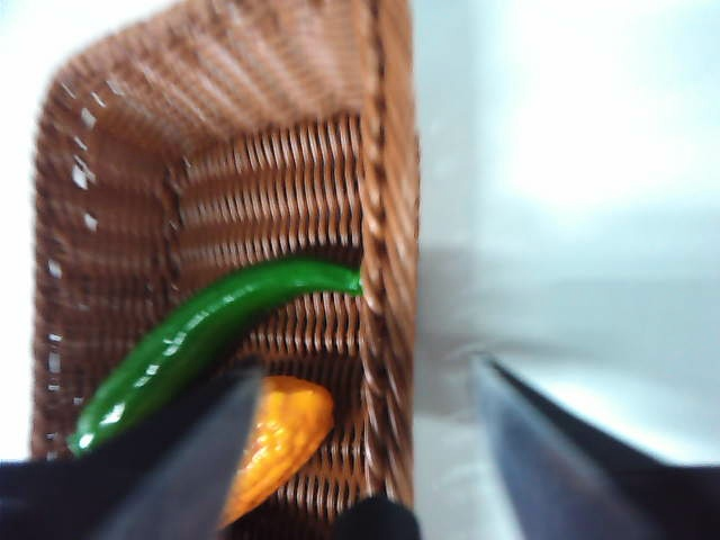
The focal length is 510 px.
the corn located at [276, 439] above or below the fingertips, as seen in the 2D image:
Below.
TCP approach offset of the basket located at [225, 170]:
5.6 inches.
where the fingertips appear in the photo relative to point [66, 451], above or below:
Above.
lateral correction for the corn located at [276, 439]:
Left 0.6 inches.
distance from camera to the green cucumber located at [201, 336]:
8.6 inches.
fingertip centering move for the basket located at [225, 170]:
Left 2.8 inches, then up 1.0 inches.
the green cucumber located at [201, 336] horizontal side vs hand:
Left.
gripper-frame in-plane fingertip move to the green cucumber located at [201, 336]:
Left 2.8 inches, then down 1.4 inches.
